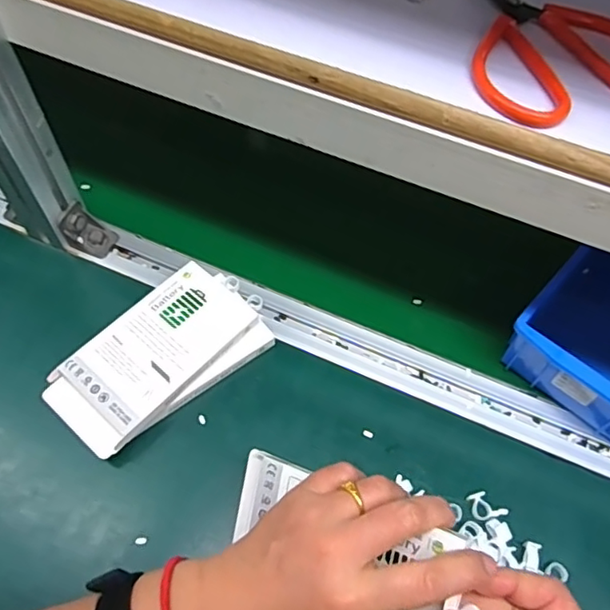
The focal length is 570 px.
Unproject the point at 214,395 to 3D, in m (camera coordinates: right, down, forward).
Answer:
(-0.069, 0.069, 0.438)

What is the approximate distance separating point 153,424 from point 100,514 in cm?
7.0

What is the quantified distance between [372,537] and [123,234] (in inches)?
14.14

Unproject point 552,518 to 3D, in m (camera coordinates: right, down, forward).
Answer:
(0.175, 0.151, 0.401)

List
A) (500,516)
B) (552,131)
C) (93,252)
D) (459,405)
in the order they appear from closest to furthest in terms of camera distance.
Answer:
1. (552,131)
2. (500,516)
3. (459,405)
4. (93,252)

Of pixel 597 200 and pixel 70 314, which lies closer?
pixel 597 200

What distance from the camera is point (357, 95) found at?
0.298m

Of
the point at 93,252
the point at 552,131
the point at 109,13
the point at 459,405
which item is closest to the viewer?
the point at 552,131

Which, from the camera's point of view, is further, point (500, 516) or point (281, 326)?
point (281, 326)

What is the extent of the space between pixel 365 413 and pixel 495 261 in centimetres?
38.4

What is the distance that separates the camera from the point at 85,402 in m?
0.411

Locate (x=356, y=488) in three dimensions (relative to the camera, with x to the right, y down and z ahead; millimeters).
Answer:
(27, 96, 299)

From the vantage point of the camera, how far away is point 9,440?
419mm

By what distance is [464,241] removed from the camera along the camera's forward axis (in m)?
0.753

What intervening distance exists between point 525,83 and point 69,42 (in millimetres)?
294

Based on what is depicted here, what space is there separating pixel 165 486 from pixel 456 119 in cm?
30.5

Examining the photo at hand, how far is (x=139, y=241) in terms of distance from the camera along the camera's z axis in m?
0.520

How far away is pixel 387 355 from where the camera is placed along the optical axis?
0.473 meters

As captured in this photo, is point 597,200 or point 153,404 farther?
point 153,404

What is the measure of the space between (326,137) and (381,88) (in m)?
0.049

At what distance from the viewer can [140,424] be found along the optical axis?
404 mm

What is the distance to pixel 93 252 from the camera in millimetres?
506

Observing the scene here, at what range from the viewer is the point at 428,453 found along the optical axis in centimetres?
41.9
